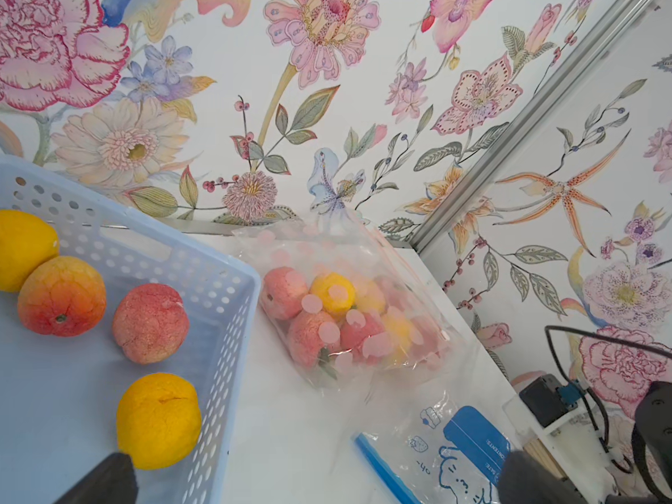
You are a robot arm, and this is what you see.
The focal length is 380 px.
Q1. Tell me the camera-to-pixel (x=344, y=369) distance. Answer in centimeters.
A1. 43.1 cm

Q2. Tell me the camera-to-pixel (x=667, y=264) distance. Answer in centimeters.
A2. 62.3 cm

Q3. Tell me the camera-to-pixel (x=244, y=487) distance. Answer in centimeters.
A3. 33.1 cm

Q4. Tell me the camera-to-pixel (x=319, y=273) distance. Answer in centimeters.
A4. 49.9 cm

